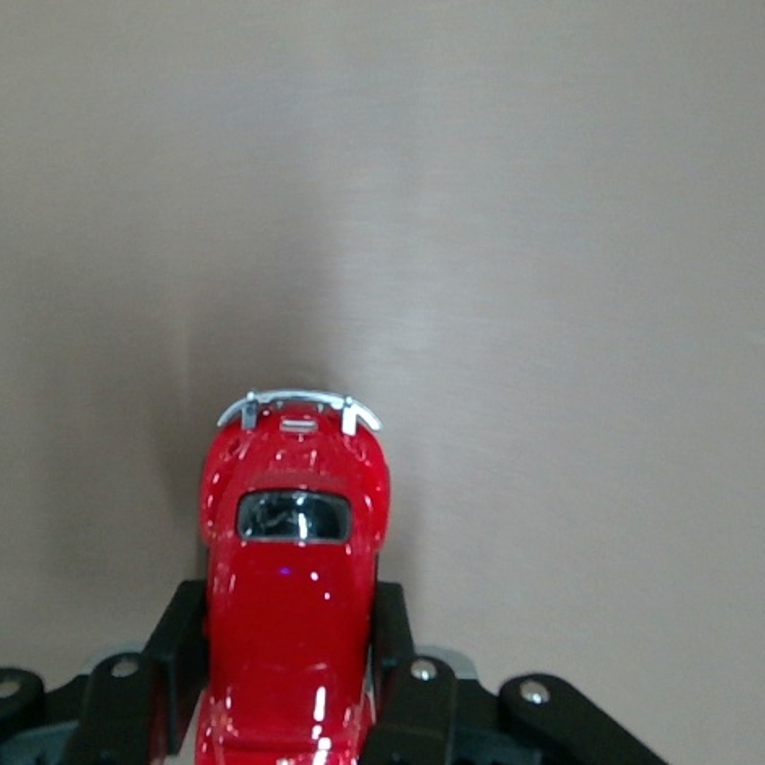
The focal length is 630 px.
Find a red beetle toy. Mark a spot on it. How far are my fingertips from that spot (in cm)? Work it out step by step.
Where the fingertips would meet: at (293, 621), depth ≈ 16.4 cm
Red beetle toy: at (291, 601), depth ≈ 13.0 cm
Forward = object depth − fingertip depth = 13.0 − 16.4 = -3.4 cm
Right of the fingertips ≈ 0.2 cm
Down from the fingertips ≈ -1.6 cm
Distance = √(forward² + right² + down²) = √((-3.4)² + 0.2² + (-1.6)²) = 3.8 cm
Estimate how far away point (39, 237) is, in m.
0.168
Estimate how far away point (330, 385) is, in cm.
18.0
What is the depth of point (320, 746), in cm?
12.9
